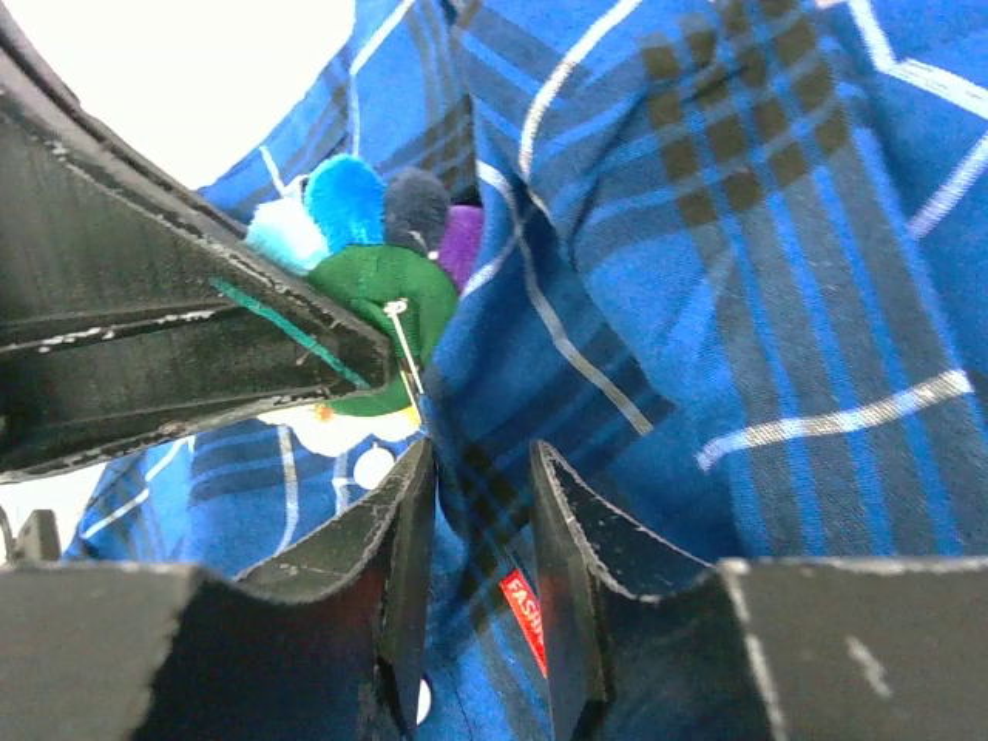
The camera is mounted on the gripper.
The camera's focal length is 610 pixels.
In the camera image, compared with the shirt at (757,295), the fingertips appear lower.
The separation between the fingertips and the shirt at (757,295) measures 0.07 metres.
